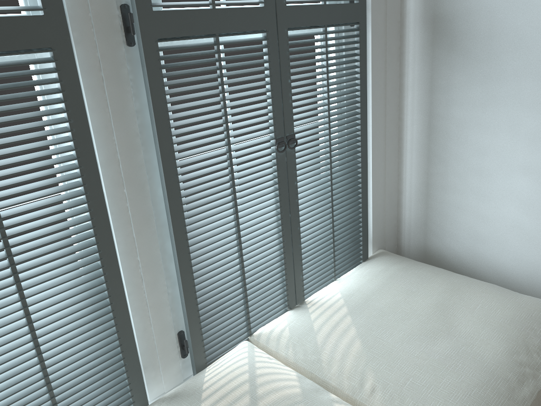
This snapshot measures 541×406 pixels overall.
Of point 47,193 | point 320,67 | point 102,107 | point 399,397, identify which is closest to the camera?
point 47,193

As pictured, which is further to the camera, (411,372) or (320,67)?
(320,67)

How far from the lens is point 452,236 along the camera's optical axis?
6.14 ft

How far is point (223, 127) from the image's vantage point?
4.17ft

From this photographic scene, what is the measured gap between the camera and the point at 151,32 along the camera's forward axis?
1.06m

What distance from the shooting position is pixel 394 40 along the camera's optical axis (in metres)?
1.76

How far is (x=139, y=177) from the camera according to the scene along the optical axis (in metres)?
1.17

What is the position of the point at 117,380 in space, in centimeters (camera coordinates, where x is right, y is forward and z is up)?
(-39, 119, -45)

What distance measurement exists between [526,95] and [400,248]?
0.82 metres

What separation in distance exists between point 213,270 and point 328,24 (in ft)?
2.75

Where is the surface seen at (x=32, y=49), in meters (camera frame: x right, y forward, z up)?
(-0.46, 0.91, 0.30)

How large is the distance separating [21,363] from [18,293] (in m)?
0.16

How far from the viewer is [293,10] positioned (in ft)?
4.43

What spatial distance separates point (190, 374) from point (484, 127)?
1292 mm

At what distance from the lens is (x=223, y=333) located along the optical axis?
1410 mm

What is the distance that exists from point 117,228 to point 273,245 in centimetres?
52

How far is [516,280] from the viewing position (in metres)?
1.73

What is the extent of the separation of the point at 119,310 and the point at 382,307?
0.83 metres

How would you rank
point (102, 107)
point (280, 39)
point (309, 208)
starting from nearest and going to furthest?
point (102, 107) < point (280, 39) < point (309, 208)

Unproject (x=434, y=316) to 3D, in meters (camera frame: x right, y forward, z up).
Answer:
(0.51, 1.45, -0.35)

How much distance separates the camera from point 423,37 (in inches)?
67.5

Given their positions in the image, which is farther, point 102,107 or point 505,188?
point 505,188

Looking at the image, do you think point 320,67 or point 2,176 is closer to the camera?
point 2,176
